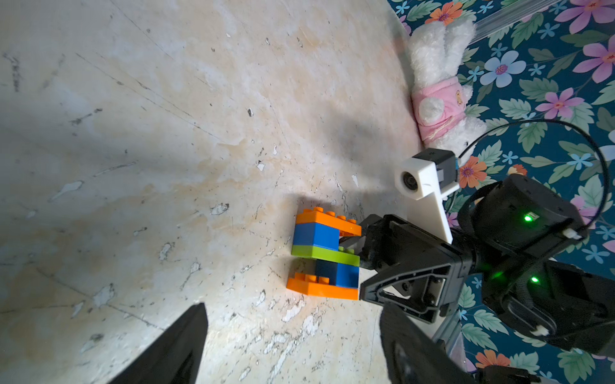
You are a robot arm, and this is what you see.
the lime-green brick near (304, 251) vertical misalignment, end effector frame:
down: 4.5 centimeters
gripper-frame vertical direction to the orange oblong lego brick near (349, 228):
down
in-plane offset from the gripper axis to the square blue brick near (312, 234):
right: 1.4 centimeters / down: 3.0 centimeters
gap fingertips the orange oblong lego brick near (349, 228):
13.8 centimeters
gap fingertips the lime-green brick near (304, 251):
10.1 centimeters
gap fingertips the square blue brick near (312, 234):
10.1 centimeters
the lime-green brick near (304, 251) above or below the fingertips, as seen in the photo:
above
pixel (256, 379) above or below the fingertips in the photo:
below
